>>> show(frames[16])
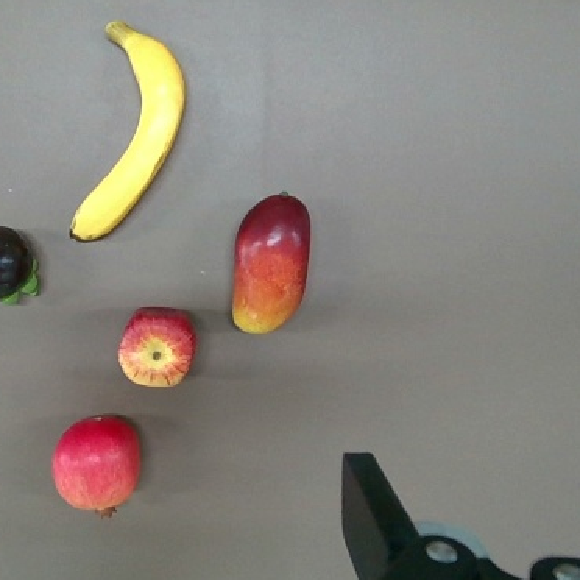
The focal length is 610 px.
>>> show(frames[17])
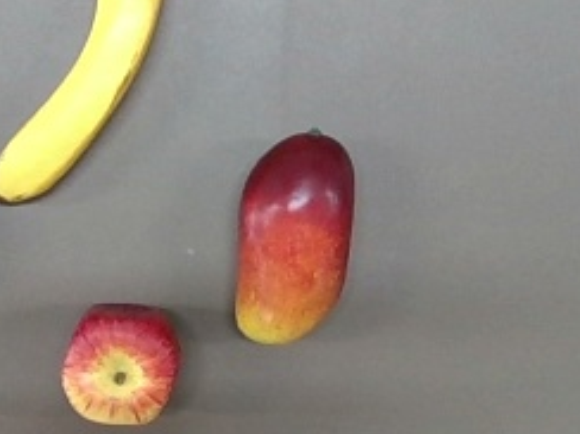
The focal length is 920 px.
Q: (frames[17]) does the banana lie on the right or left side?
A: left
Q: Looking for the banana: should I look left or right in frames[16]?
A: left
